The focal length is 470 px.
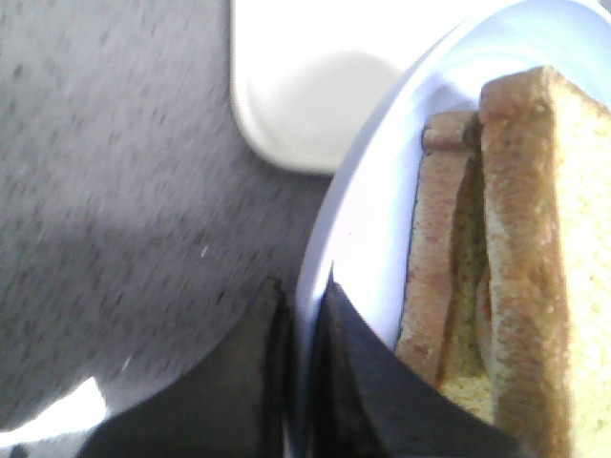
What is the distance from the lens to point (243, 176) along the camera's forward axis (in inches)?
8.61

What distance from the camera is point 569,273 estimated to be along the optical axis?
13.4 centimetres

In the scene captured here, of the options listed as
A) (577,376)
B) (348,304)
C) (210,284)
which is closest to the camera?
(348,304)

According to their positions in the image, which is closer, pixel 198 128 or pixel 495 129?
pixel 495 129

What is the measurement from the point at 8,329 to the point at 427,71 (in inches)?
6.15

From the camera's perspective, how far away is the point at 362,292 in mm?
154

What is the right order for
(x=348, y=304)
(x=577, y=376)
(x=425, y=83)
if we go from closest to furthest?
(x=348, y=304) < (x=577, y=376) < (x=425, y=83)

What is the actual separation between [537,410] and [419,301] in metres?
0.047

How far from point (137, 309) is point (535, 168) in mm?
149

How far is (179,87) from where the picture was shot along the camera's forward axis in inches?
8.09

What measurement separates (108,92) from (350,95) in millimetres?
129

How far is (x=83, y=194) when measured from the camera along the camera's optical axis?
177mm

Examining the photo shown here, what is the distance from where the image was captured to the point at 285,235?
0.229 m

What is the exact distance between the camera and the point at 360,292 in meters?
0.153

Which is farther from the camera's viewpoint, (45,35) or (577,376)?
(45,35)

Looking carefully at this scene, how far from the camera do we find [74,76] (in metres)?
0.181

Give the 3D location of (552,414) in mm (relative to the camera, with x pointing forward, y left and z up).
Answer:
(125, -65, -55)

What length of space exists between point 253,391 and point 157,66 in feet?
0.548

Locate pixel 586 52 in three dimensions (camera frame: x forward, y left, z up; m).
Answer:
(0.187, -0.111, 0.062)

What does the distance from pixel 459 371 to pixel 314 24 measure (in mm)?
188

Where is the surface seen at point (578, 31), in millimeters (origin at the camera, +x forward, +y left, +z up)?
(178, -102, 66)

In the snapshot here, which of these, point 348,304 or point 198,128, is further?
point 198,128

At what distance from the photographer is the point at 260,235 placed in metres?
0.220
